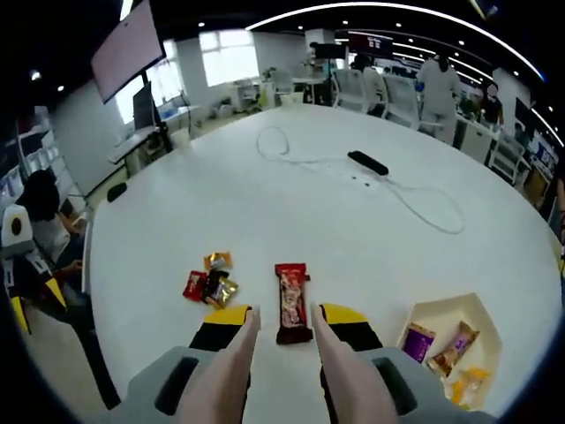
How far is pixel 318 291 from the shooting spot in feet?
0.705

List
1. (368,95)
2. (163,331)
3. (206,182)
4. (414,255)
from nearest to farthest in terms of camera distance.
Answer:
(163,331)
(414,255)
(206,182)
(368,95)

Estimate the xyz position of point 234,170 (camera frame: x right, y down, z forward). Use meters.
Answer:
(-0.127, -0.122, 0.442)

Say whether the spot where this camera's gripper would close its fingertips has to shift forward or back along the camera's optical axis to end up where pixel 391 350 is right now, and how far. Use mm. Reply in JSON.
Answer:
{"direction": "back", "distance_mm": 76}

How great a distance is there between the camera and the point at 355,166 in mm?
405

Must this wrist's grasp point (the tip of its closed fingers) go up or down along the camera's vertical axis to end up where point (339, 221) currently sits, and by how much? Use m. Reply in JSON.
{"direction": "up", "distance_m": 0.052}

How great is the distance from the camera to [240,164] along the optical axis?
458mm

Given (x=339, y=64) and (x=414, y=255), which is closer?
(x=414, y=255)

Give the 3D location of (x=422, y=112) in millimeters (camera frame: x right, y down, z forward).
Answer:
(1183, -921, 1096)

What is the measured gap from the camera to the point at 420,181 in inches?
13.84

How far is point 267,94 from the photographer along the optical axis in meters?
3.266

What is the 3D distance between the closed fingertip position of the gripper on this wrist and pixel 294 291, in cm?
6.7

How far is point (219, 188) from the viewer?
392mm

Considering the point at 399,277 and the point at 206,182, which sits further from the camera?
the point at 206,182

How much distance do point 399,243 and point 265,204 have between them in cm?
23.8

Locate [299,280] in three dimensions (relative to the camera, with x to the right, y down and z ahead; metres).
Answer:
(0.016, 0.069, 0.201)

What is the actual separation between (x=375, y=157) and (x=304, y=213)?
0.282 meters

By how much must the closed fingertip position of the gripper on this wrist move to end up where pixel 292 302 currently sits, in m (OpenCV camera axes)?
(-0.004, 0.032, 0.054)

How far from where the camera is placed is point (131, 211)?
1.253 ft

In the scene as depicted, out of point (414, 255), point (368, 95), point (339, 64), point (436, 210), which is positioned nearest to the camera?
point (414, 255)

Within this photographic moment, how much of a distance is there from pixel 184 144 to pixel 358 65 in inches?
75.25

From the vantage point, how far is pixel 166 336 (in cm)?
17.6

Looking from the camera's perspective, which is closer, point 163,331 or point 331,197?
point 163,331

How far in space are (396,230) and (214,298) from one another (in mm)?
288

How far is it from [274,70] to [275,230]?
398.0 cm

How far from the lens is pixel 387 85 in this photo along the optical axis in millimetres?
1143

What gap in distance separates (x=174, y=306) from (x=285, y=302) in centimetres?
16.2
